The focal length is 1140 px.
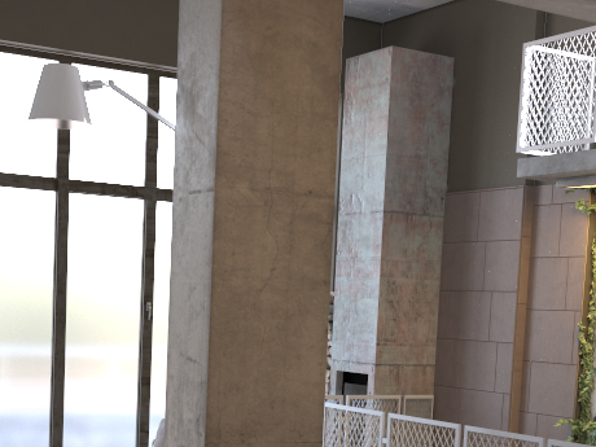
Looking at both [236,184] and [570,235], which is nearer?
[236,184]

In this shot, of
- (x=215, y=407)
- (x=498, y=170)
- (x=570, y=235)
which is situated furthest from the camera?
(x=498, y=170)

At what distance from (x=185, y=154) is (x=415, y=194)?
7.89m

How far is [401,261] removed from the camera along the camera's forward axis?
11962 mm

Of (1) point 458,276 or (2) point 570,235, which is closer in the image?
(2) point 570,235

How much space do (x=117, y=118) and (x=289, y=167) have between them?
308 inches

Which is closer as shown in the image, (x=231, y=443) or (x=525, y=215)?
(x=231, y=443)

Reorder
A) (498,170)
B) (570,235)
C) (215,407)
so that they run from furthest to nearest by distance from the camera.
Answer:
(498,170) > (570,235) > (215,407)

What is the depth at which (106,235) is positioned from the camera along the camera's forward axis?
11.8 m

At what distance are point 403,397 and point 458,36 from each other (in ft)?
12.4

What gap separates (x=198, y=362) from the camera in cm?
418

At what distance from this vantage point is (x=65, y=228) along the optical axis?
451 inches

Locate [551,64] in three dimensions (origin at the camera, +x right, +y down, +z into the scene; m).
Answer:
(2.24, -1.38, 10.62)

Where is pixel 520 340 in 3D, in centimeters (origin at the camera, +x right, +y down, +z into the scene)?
(218, 115, 1125)

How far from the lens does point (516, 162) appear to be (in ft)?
37.7

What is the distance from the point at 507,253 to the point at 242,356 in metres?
7.58

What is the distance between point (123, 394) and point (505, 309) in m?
4.02

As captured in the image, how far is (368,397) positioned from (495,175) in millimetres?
2546

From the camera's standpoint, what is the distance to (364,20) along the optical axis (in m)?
13.4

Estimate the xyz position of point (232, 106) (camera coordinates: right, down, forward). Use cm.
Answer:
(-24, -41, 422)

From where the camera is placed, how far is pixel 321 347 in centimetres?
439

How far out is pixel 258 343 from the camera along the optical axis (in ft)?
13.9

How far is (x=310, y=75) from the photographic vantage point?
4.41 m
